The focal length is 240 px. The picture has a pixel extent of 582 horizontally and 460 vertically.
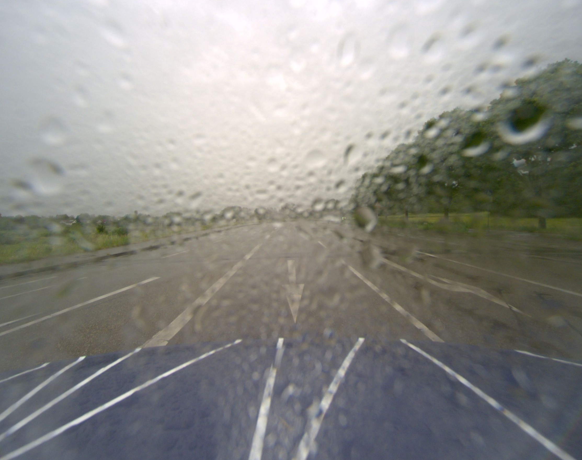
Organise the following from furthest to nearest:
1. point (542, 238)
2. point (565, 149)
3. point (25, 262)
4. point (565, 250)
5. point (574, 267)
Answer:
1. point (565, 149)
2. point (542, 238)
3. point (565, 250)
4. point (25, 262)
5. point (574, 267)

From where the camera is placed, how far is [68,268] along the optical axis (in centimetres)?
928

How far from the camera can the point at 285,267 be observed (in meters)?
7.73

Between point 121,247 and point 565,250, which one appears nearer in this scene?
point 565,250

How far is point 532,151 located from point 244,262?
1970 cm

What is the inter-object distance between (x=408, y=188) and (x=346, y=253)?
3059 cm

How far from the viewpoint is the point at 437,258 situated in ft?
28.8

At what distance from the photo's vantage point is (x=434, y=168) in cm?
2357

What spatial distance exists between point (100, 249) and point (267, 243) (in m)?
9.46

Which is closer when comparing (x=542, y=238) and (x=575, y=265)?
(x=575, y=265)

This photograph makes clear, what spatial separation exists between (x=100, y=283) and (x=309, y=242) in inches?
416

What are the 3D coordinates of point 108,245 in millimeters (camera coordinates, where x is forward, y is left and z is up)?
(13901, 11014, -950)

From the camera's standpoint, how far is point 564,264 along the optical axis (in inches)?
302

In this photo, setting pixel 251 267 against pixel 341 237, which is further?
pixel 341 237

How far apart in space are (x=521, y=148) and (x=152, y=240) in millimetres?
25547

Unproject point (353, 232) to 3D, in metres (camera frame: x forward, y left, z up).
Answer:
(21.56, -5.54, -0.21)

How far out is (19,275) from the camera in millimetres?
7921

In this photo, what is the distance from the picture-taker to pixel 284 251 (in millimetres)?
11138

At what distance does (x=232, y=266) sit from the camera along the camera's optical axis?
8.25 m

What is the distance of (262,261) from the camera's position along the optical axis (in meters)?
9.09

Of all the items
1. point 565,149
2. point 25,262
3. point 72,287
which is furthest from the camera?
point 565,149

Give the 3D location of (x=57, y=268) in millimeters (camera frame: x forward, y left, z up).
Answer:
(8949, 9088, -1496)

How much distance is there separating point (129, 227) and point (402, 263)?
6890 cm
